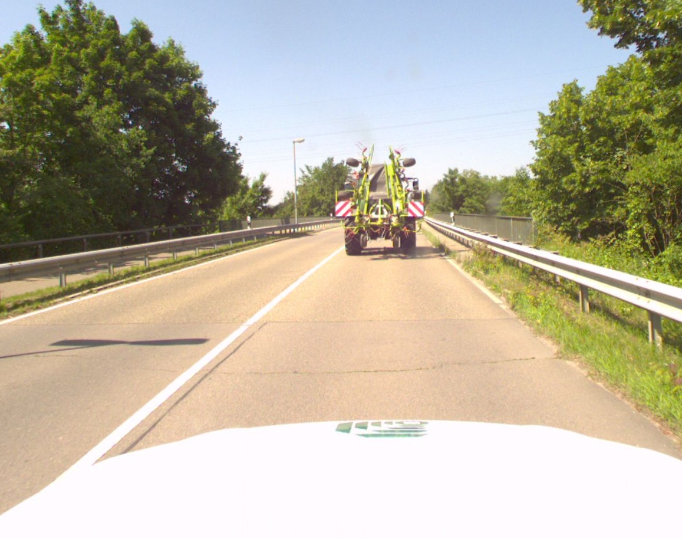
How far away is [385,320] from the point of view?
7487mm

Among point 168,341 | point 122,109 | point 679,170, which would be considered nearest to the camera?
point 168,341

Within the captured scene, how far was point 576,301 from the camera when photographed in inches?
306

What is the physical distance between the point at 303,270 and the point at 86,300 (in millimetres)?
5129

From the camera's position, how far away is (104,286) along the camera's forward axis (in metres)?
11.7

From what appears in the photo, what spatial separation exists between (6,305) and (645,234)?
589 inches

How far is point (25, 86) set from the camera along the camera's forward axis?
21227 mm

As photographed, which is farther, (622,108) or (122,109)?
(122,109)

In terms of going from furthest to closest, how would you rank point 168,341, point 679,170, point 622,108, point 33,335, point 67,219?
point 67,219
point 622,108
point 679,170
point 33,335
point 168,341

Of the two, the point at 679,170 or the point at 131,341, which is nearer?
the point at 131,341

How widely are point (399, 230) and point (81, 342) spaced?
12751 mm

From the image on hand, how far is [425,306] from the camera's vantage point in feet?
27.7

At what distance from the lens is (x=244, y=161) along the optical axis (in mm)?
33099

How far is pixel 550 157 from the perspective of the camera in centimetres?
1729

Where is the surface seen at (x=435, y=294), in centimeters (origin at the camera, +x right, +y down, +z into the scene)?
(163, 40, 973)

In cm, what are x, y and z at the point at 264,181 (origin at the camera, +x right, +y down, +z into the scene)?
(-700, -815, 5334)

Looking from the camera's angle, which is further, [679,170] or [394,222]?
[394,222]

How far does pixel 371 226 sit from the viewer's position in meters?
18.5

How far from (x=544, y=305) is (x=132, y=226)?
72.4 feet

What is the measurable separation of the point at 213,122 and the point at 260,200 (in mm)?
20528

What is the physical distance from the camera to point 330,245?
23532 mm

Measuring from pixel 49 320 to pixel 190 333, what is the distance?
98.4 inches

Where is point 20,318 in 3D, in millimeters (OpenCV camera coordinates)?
(-4513, 644, 8534)
